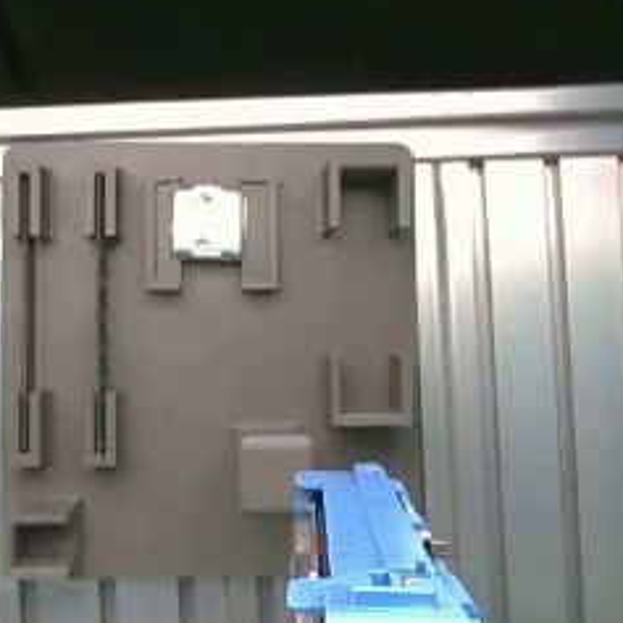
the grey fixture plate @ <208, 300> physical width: 20.3cm
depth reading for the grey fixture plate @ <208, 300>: 52.2cm
